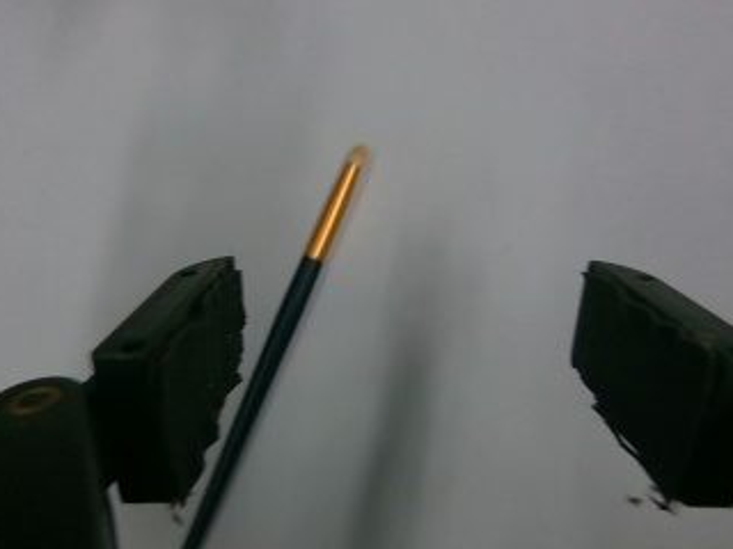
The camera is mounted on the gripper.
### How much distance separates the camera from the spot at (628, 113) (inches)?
6.9

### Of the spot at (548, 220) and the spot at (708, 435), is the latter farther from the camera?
no

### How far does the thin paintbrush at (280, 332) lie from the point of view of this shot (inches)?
6.7

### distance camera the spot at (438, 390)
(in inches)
6.5

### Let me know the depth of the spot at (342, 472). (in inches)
6.5

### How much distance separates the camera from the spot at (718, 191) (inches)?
6.7

